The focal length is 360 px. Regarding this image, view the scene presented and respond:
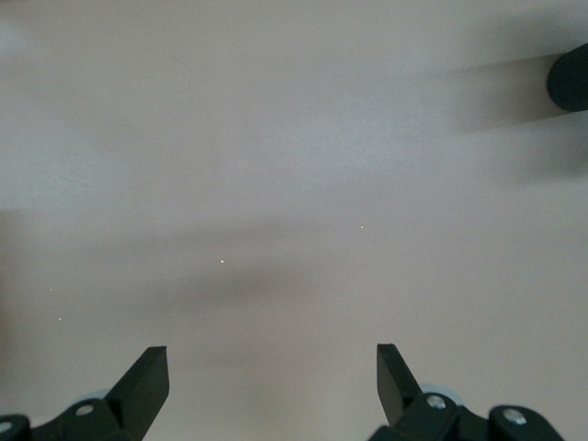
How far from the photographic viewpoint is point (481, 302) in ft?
2.020

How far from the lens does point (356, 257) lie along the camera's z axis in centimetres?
61.1

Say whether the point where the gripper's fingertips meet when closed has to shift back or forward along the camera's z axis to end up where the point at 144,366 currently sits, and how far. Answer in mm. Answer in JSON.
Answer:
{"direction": "back", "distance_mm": 32}

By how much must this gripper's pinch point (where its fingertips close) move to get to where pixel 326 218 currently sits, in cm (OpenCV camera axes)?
(6.2, -6.6, 44.1)

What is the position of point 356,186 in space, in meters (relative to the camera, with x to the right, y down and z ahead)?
(0.102, -0.059, 0.597)

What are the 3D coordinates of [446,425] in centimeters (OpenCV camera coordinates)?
(4.1, 5.5, 9.5)

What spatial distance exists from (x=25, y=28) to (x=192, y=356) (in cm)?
61.7

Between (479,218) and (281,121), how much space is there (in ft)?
1.213

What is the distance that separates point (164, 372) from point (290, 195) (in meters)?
0.465

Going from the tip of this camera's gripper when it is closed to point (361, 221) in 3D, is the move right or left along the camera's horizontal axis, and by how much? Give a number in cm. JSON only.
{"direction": "right", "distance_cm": 12.1}

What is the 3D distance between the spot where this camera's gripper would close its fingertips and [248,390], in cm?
54.5

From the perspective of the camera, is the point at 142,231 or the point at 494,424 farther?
the point at 142,231

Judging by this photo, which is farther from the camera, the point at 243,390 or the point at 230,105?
the point at 243,390

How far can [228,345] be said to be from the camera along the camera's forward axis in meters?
0.635

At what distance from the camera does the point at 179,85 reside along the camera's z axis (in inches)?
22.98

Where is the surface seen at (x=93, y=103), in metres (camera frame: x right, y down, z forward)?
(-0.340, -0.199, 0.590)

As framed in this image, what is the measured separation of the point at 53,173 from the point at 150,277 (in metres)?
0.243

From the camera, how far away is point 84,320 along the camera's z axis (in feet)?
2.084

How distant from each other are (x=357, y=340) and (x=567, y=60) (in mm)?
556

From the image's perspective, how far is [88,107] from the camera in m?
0.591

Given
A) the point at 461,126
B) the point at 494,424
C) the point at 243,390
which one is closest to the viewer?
the point at 494,424

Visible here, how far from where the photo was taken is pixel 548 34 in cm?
56.3

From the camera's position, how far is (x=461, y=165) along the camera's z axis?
58.9 centimetres

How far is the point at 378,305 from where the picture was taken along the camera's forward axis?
0.620 meters

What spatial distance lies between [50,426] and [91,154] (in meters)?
0.593

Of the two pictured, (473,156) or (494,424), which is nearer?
(494,424)

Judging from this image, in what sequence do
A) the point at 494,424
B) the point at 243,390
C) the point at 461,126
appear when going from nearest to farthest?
the point at 494,424 → the point at 461,126 → the point at 243,390
